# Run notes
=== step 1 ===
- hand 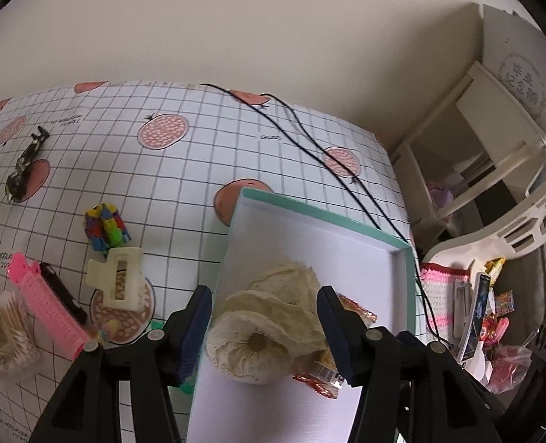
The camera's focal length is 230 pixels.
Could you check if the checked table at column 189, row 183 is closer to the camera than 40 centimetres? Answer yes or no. yes
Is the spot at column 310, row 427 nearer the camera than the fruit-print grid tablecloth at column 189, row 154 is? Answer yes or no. yes
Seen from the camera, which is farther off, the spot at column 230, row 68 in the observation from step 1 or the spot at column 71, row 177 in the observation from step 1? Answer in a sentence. Of the spot at column 230, row 68 in the observation from step 1 and the spot at column 71, row 177 in the observation from step 1, the one with the larger depth is the spot at column 230, row 68 in the observation from step 1.
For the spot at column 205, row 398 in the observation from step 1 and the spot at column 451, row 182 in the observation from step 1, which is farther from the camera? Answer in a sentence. Of the spot at column 205, row 398 in the observation from step 1 and the spot at column 451, row 182 in the observation from step 1, the one farther from the camera is the spot at column 451, row 182 in the observation from step 1.
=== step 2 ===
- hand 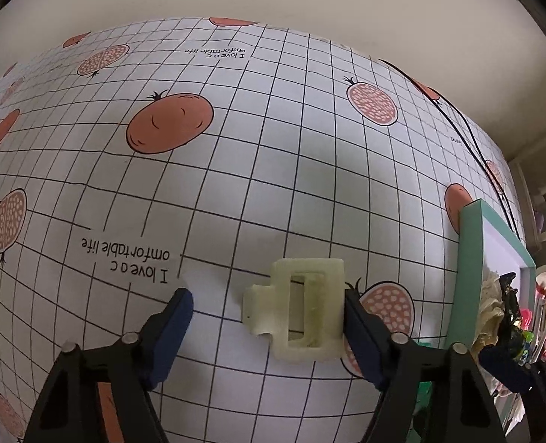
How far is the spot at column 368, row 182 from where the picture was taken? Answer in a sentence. Looking through the camera, the spot at column 368, row 182 is about 16.7 centimetres away.
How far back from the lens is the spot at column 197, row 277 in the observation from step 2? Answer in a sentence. In camera coordinates, the spot at column 197, row 277 in the observation from step 2 has a depth of 12.4 centimetres.
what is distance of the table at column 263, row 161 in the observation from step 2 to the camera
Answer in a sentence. The depth of the table at column 263, row 161 in the observation from step 2 is 15.5 centimetres.
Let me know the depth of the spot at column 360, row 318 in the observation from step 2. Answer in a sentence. The scene depth at the spot at column 360, row 318 in the observation from step 2 is 8.4 centimetres.
